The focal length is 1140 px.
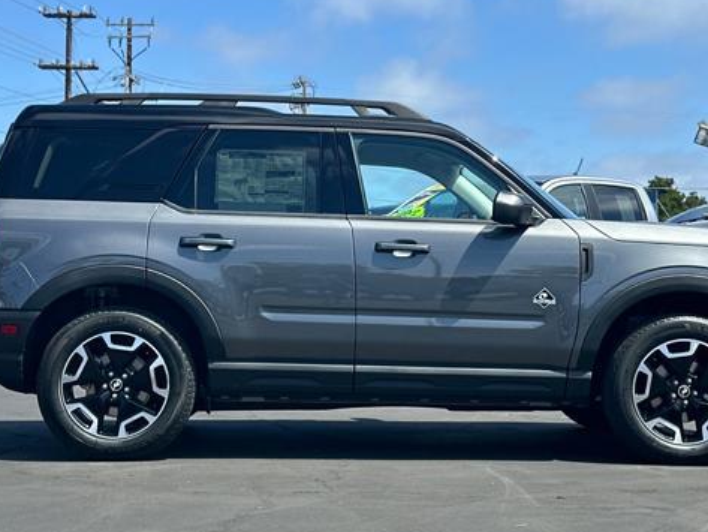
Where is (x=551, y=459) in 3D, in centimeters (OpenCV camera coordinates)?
(120, 118, 692)

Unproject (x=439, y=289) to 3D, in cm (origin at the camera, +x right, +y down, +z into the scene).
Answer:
(49, 14, 651)

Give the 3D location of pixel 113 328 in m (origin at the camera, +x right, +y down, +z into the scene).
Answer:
(-1.38, 0.36, 6.55)

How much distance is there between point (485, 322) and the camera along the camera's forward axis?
21.4 ft

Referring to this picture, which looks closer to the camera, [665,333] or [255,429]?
[665,333]

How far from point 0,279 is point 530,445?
11.4 ft

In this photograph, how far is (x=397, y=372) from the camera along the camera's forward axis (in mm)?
6516

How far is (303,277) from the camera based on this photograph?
651 centimetres

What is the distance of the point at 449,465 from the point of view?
21.9 feet

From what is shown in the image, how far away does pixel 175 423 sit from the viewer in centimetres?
650

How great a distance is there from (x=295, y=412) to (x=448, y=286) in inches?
111

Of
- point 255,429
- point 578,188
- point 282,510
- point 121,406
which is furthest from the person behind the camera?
point 578,188

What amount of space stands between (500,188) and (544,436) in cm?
202

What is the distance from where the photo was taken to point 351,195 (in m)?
6.68

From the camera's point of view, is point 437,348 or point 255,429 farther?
point 255,429

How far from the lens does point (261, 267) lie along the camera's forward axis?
652 centimetres

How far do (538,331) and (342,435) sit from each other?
1.86 m

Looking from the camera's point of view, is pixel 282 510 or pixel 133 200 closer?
pixel 282 510

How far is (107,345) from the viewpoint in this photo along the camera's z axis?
258 inches

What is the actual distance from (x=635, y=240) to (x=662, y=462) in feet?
4.32

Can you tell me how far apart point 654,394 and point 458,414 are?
105 inches

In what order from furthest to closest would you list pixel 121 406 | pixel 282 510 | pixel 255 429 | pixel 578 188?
pixel 578 188
pixel 255 429
pixel 121 406
pixel 282 510

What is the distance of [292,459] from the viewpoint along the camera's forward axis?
22.3 ft
